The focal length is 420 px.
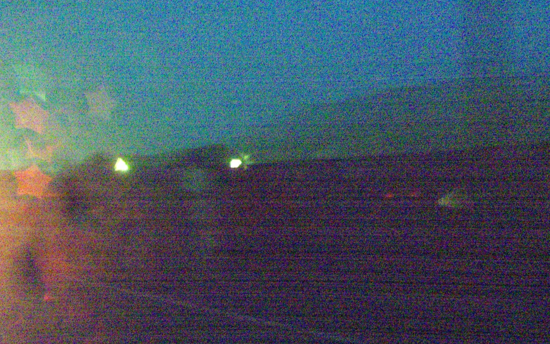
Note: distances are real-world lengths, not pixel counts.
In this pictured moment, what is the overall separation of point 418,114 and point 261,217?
130 inches

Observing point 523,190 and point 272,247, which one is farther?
point 272,247

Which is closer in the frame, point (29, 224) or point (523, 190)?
point (523, 190)

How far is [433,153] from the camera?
637 cm

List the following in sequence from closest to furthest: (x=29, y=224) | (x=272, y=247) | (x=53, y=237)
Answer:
(x=272, y=247), (x=53, y=237), (x=29, y=224)

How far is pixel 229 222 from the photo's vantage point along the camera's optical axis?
8562mm

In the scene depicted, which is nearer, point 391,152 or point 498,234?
point 498,234

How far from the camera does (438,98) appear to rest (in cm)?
631

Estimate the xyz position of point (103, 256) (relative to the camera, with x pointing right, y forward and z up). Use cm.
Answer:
(-434, 1024, -209)

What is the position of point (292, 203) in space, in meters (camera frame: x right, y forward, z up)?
(0.30, 7.69, -0.55)

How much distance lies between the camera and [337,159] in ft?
23.5

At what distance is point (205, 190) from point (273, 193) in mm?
1710

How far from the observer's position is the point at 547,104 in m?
5.59

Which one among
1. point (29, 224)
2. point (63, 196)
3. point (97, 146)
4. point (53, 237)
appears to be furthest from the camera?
point (29, 224)

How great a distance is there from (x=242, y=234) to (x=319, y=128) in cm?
252

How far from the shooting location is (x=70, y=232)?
12300mm

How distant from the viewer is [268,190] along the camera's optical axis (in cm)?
798

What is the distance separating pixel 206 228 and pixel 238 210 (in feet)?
3.30

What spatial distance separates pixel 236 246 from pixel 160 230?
10.8ft

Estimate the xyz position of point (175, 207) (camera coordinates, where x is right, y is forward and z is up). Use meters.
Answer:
(-2.26, 9.41, -0.78)

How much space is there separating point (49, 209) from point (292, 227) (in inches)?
374

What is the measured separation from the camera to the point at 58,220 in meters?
12.8

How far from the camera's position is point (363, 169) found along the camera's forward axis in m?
6.93
